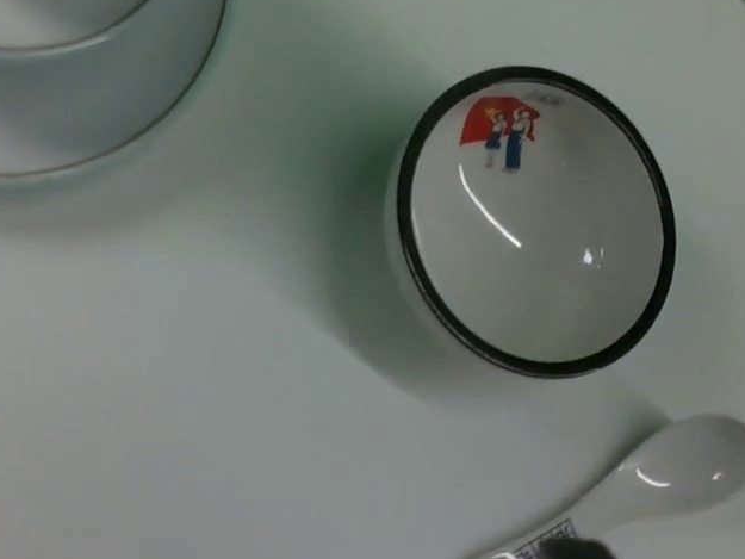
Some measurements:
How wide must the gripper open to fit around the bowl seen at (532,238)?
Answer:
11.1 cm
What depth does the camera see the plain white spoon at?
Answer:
46.2 cm
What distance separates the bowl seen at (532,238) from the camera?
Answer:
43.6 cm
